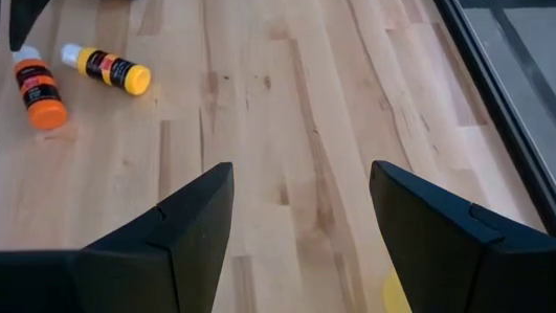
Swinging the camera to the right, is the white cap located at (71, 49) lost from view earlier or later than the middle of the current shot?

earlier

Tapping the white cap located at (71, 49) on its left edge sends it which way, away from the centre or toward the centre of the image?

toward the centre

